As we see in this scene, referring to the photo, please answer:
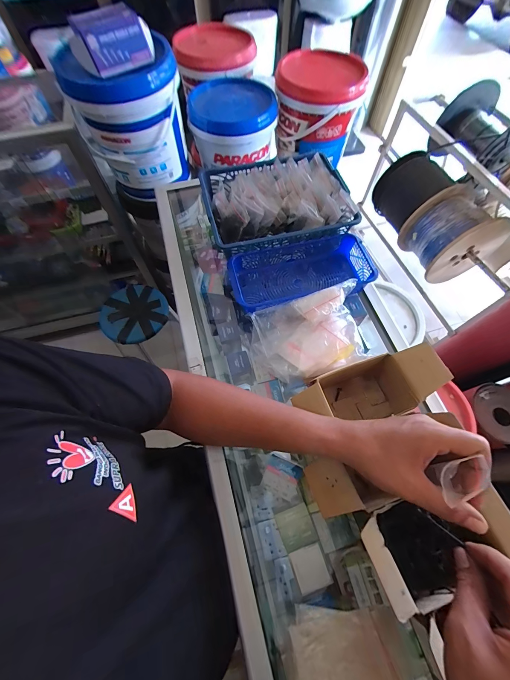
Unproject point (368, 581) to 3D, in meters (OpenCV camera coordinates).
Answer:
(0.169, 0.359, 0.402)

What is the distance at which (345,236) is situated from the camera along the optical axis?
55.7 centimetres

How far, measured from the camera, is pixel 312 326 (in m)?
0.470

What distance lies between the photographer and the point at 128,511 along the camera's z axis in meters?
0.219

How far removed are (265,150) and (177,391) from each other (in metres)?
0.969

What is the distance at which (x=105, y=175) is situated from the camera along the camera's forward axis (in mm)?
1103

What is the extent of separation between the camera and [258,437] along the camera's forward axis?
13.31 inches

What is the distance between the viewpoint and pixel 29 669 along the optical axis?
0.455 ft

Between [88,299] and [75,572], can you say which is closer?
[75,572]

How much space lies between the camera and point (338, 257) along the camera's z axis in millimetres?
583

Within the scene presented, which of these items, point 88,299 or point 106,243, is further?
point 88,299

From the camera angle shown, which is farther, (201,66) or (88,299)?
(88,299)

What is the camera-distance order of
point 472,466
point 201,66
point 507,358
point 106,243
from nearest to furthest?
point 472,466 → point 201,66 → point 507,358 → point 106,243

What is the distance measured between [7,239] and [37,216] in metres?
0.205

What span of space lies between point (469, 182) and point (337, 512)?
5.094 feet

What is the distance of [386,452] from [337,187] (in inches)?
20.28

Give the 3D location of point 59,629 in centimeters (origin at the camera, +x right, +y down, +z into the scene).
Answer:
(-11.3, 16.7, 15.6)

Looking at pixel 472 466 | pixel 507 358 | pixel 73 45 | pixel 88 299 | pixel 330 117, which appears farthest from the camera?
pixel 88 299

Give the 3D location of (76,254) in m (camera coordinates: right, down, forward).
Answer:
(-0.857, -0.408, 1.301)

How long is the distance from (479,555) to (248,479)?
640 mm

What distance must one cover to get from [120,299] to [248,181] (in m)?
0.970

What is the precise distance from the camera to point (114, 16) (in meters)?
0.630

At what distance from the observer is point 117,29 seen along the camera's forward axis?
682mm
